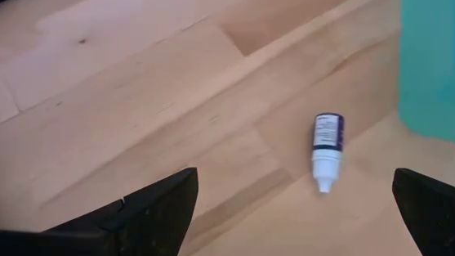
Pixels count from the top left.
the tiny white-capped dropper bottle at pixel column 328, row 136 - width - 16 millimetres
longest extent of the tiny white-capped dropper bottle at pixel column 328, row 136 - 47 millimetres
